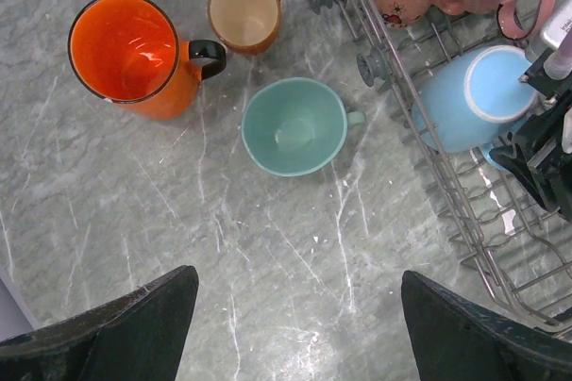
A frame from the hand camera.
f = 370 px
Input: If a cover slid in from the right edge of the image, would the light blue cup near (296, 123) be hidden after or before the dark handle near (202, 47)?
(1) before
(2) after
Output: (1)
Input: Would a block dropped immediately to the image-right of the dark handle crowd the space between the dark handle and the light blue cup?
(1) no
(2) yes
Output: (2)
